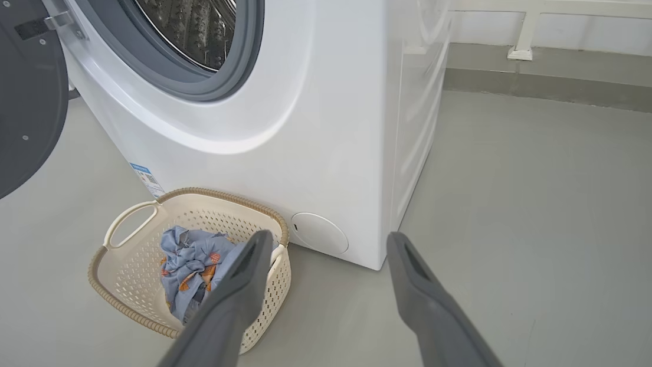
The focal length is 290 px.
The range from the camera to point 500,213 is 58 cm.
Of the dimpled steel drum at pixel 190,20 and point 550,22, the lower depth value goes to the dimpled steel drum at pixel 190,20.
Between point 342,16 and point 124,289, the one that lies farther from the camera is point 124,289.
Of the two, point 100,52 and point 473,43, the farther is point 473,43.
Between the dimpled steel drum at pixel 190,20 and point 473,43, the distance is 93 cm.
